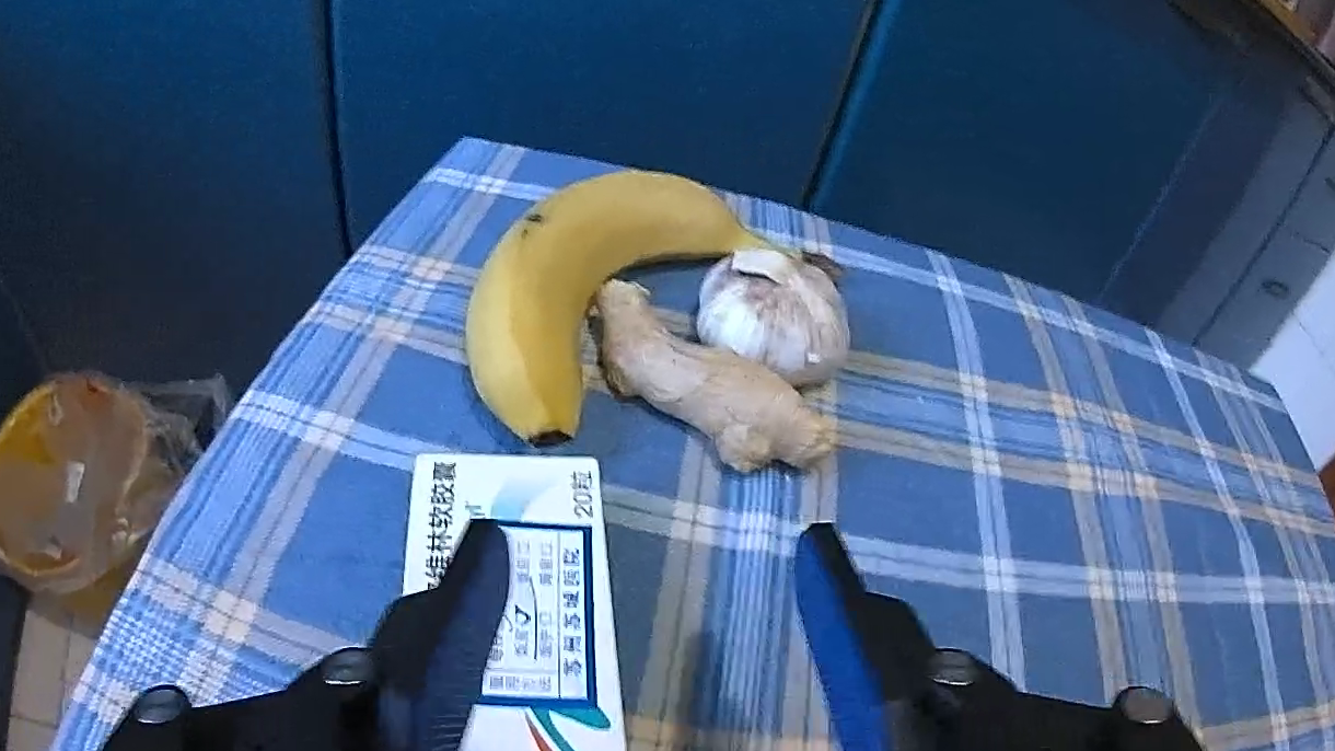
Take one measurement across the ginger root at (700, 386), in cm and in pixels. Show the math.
Physical size ≈ 8.9 cm
Edges: (592, 315), (817, 463)
Apparent size = √((817 − 592)² + (463 − 315)²) = 269 px
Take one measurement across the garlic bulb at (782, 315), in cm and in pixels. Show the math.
Physical size ≈ 5.3 cm
Edges: (698, 297), (849, 329)
Apparent size = √((849 − 698)² + (329 − 297)²) = 154 px
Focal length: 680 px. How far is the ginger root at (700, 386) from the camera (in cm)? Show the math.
Distance = focal length × physical size / apparent size = 680 × 8.9 / 269 = 22.5 cm
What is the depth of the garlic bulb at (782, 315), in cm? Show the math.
Distance = focal length × physical size / apparent size = 680 × 5.3 / 154 = 23.4 cm
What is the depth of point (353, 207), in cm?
47.2
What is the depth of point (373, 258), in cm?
25.1
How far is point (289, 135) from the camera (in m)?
0.411
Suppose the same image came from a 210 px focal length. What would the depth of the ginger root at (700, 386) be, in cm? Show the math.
Distance = focal length × physical size / apparent size = 210 × 8.9 / 269 = 6.9 cm
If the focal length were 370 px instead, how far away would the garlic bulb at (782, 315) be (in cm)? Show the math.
Distance = focal length × physical size / apparent size = 370 × 5.3 / 154 = 12.7 cm
